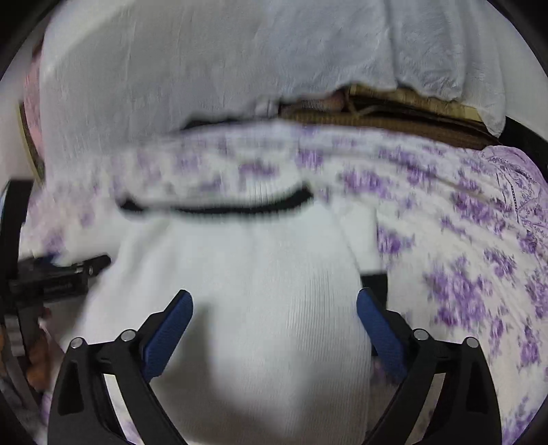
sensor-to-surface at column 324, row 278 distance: 13.5 cm
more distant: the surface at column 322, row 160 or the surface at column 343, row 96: the surface at column 343, row 96
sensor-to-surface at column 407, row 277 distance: 14.2 cm
